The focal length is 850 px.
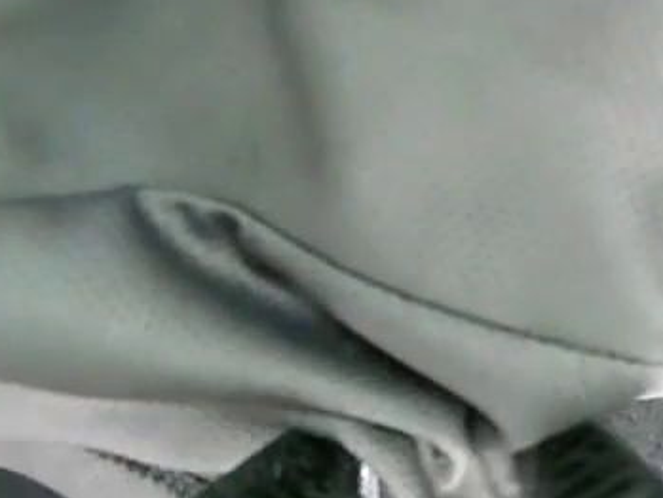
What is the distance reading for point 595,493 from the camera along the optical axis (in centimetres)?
9.9

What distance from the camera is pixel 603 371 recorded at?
0.115 metres

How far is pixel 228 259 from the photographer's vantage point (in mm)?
129

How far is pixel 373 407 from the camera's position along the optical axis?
121 millimetres

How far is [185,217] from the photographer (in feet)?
0.426

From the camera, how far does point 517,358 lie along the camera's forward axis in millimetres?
117

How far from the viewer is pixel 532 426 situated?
0.118m
